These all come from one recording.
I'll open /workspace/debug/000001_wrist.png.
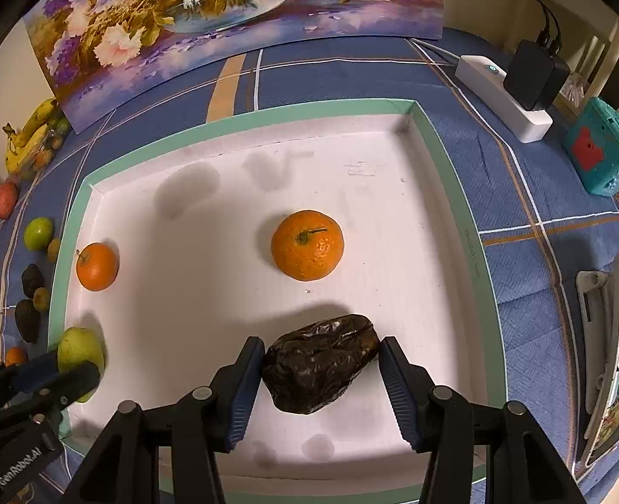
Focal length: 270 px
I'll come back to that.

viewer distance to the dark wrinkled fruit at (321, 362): 9.6 centimetres
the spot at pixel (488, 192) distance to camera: 15.4 centimetres
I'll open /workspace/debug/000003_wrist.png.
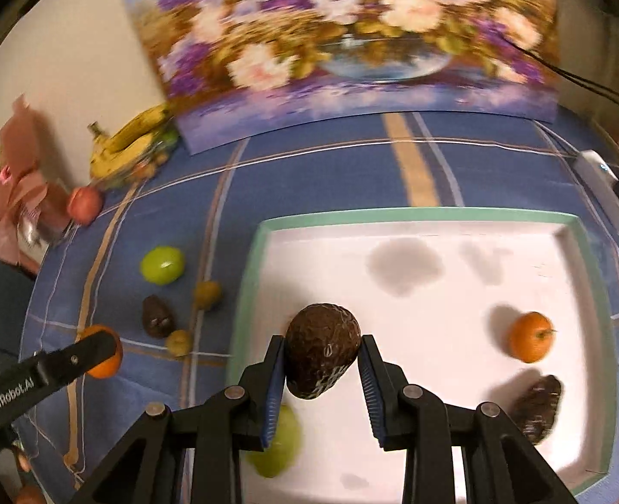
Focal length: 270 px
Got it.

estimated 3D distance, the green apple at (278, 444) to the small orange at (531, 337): 17.1 centimetres
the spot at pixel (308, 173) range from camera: 27.0 centimetres
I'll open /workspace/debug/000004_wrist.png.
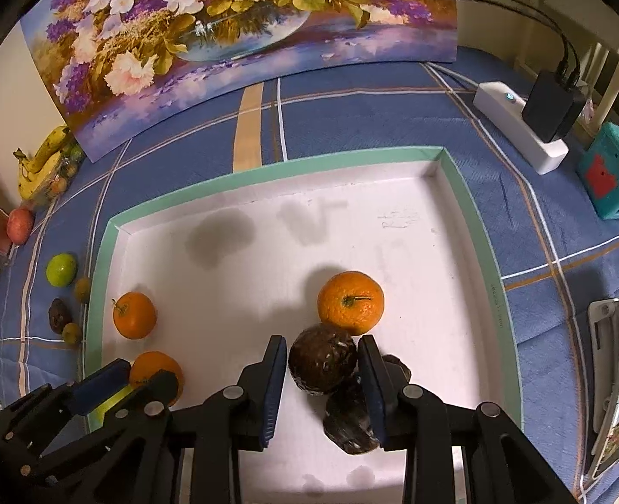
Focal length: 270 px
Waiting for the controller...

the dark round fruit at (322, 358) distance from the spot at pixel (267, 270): 8.7 centimetres
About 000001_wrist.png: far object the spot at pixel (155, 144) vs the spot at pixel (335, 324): The spot at pixel (155, 144)
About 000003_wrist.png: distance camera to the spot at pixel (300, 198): 25.3 centimetres
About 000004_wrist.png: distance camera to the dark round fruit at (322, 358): 10.1 centimetres
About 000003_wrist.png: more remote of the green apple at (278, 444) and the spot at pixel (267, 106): The spot at pixel (267, 106)
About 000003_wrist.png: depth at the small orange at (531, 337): 11.8 centimetres
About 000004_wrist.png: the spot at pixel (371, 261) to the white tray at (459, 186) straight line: 8.0 centimetres
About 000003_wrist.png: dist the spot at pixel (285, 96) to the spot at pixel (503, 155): 27.7 centimetres
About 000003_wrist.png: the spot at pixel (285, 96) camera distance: 30.4 centimetres
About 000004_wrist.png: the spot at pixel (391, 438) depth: 5.8 centimetres
